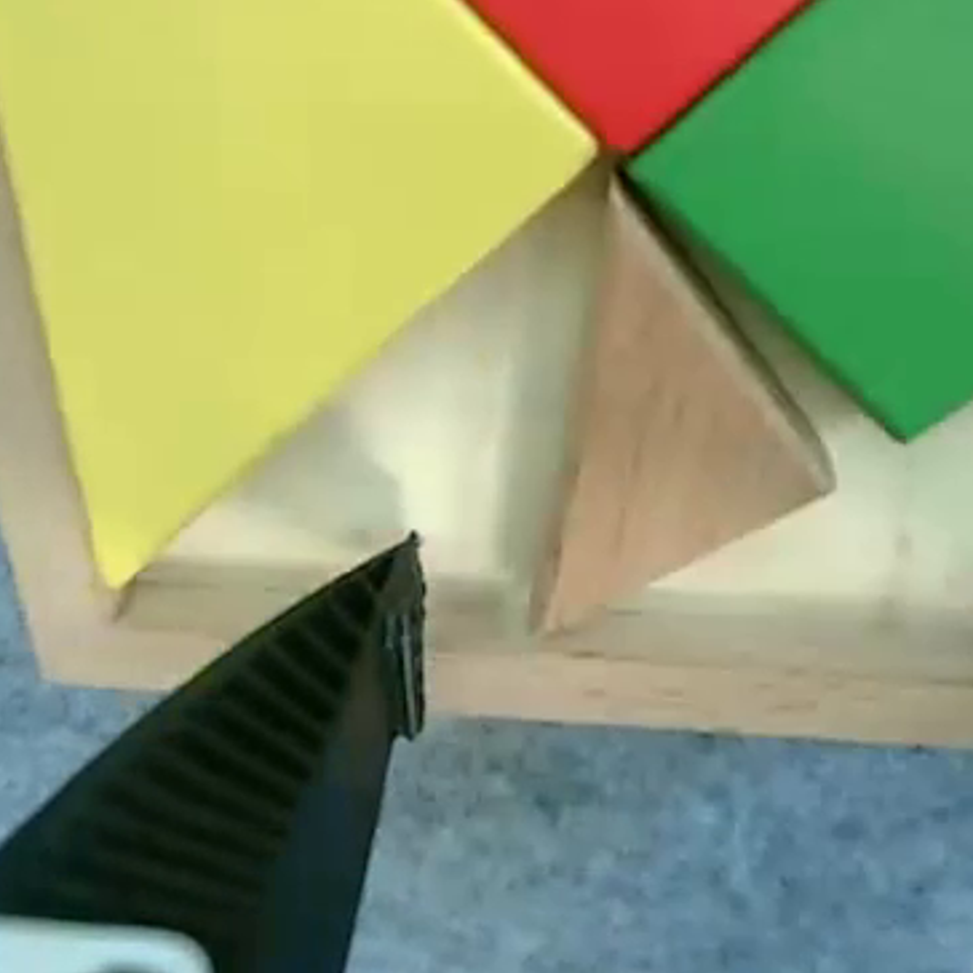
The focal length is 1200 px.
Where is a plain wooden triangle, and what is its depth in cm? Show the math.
Pixel: (696, 453)
Edges: (575, 406), (825, 452)
Span in pixels = √((825 - 575)² + (452 - 406)²) = 254 px
Real span ≈ 2.2 cm
Depth = focal length · real span / span in pixels = 1200 · 2.2 / 254 = 10.4 cm
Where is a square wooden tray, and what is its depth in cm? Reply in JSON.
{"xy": [963, 600], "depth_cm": 12.1}
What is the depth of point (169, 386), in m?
0.110
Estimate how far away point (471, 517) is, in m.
0.123
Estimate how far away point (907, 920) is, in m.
0.146
